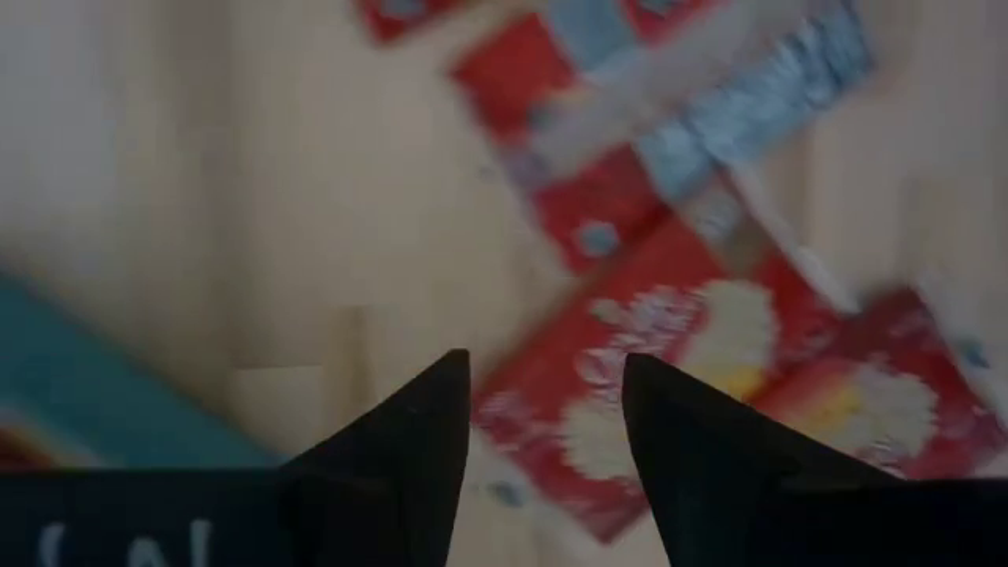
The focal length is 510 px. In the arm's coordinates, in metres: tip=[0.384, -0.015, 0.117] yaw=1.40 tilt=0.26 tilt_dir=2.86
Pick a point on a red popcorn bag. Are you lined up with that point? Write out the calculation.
Red popcorn bag: at (704, 301)
Where the gripper would land: (524, 310)
Gap right in the picture ≈ 0.081 m
Gap up in the picture ≈ 0.004 m
Picture right, in the arm's axes = (cos(yaw), sin(yaw)) = (cos(1.40), sin(1.40)) = (0.170, 0.985)
Picture up, in the arm's axes = (-sin(yaw), cos(yaw)) = (-0.985, 0.170)
Move = gap right × picture right + gap up × picture up = 0.081 × (0.170, 0.985) + 0.004 × (-0.985, 0.170) = (0.010, 0.080) m
New position = tip + move = (0.384, -0.015) + (0.010, 0.080) = (0.394, 0.065) m
Distance to move = √(0.010² + 0.080²) = 0.081 m
Lined up (within 0.02 m)? 0.081 ≥ 0.02, so no
